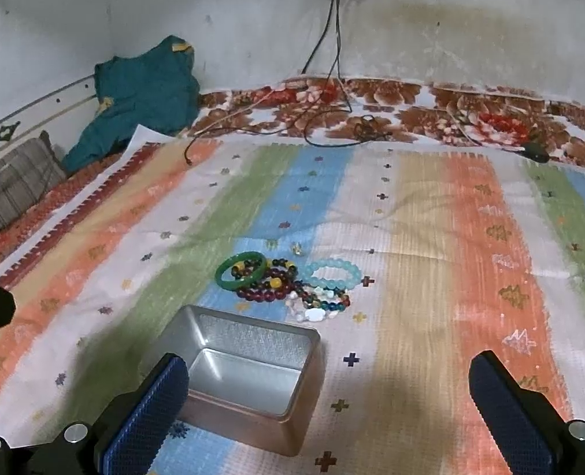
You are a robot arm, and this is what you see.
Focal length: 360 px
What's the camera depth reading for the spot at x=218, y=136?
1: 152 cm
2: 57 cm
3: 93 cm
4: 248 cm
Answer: 3
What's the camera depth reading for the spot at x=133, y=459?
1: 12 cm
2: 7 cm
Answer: 2
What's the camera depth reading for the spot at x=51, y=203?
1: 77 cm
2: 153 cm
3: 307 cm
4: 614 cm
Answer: 1
